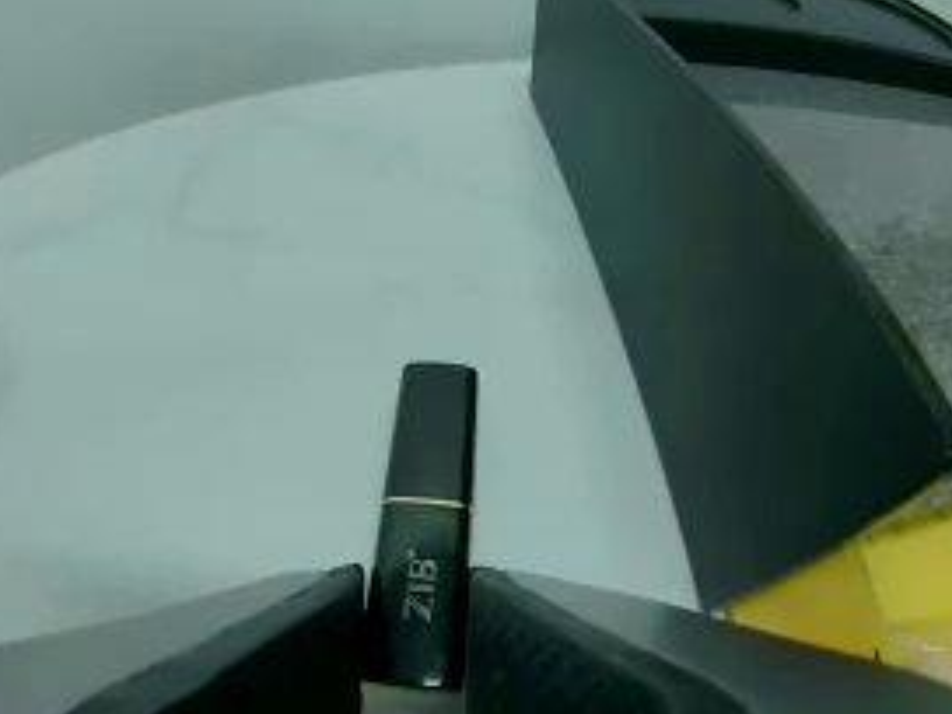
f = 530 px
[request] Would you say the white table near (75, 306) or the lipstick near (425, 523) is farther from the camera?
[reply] That's the white table.
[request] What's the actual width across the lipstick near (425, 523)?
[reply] I'd say 0.019 m.
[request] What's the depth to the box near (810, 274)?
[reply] 0.074 m or so.
